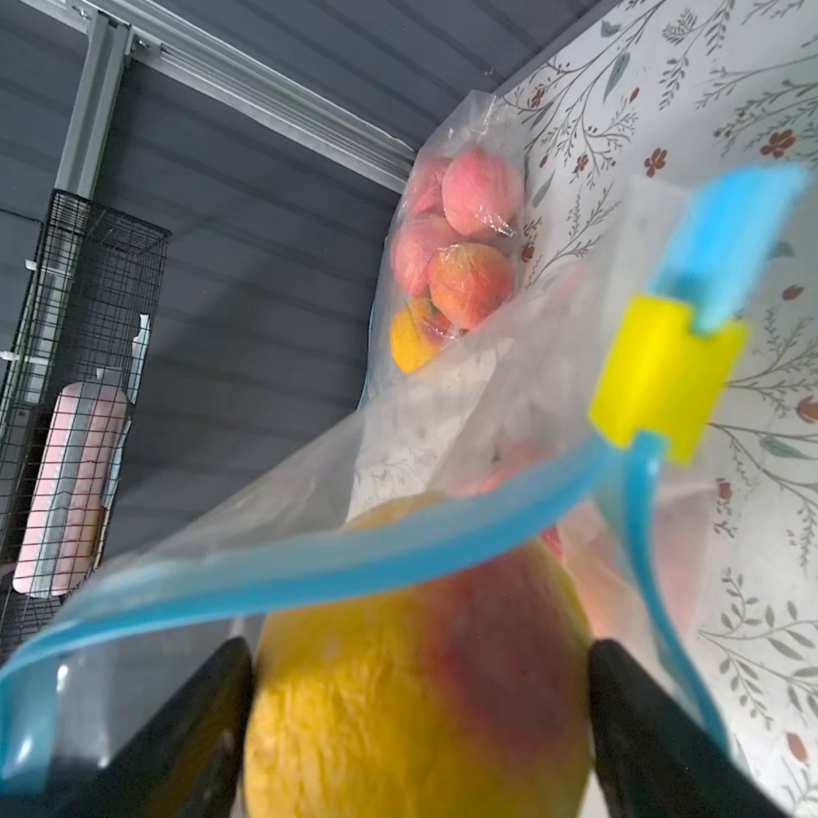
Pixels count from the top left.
In this image, is the fuzzy pink peach at x=480, y=183 less than 20cm from the tips of the fingers?

no

